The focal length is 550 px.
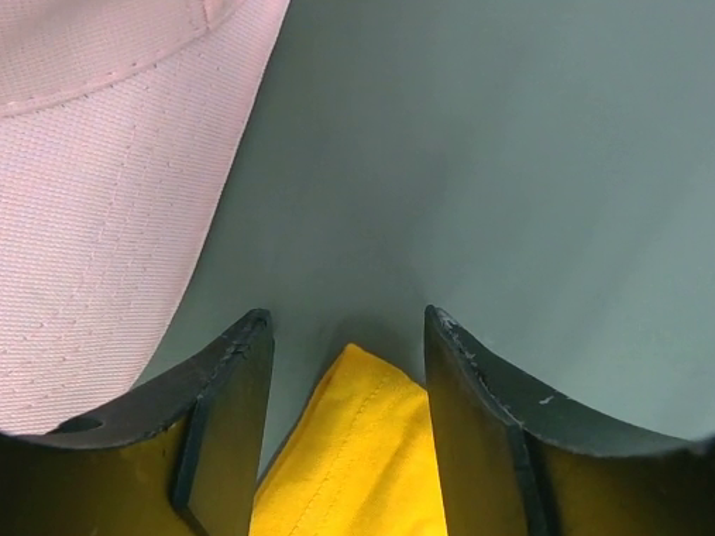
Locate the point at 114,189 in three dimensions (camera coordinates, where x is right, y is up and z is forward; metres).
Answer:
(-0.052, 0.017, 0.115)

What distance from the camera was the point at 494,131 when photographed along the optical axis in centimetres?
14.8

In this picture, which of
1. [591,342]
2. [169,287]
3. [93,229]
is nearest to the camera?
[93,229]

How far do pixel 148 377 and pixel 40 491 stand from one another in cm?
10.9

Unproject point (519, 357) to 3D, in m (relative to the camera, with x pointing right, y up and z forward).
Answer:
(0.046, -0.026, 0.159)

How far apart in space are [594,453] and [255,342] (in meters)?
0.09

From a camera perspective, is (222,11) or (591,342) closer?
(222,11)

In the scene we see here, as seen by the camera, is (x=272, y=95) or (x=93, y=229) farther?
(x=272, y=95)

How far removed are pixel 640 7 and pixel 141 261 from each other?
14.5 cm

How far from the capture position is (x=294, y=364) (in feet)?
0.50

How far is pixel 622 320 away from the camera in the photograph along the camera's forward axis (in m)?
0.16

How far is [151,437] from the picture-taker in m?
0.07

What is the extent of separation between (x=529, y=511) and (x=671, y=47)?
14.0 centimetres

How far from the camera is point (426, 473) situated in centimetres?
16.1

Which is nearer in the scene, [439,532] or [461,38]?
[461,38]

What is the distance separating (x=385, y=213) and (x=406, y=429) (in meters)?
0.06

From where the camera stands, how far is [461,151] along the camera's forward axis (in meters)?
0.15

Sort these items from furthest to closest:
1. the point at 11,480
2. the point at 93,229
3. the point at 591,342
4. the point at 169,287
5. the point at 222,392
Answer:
the point at 591,342 > the point at 169,287 > the point at 93,229 > the point at 222,392 > the point at 11,480

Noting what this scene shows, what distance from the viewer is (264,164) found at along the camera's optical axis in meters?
0.14

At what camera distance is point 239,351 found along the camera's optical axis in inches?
4.33

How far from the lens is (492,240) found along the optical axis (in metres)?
0.15

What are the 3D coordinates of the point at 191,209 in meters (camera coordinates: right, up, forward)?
(-0.041, 0.014, 0.134)
